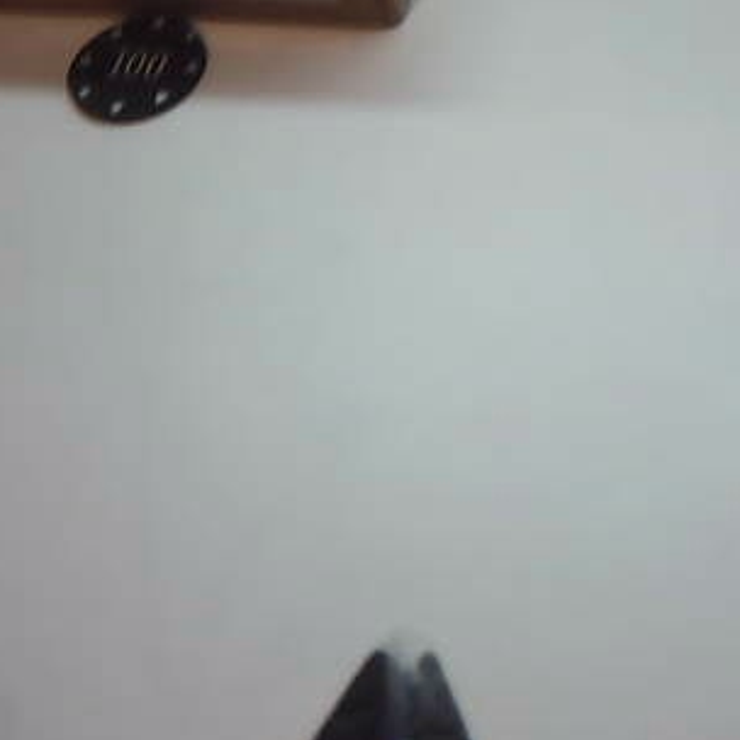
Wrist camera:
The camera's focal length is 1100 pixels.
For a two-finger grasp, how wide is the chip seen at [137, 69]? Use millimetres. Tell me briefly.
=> To fit around the chip seen at [137, 69], the fingers should spread 39 millimetres.
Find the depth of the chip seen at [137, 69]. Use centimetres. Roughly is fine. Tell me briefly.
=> The camera sees the chip seen at [137, 69] at a depth of 31 centimetres.
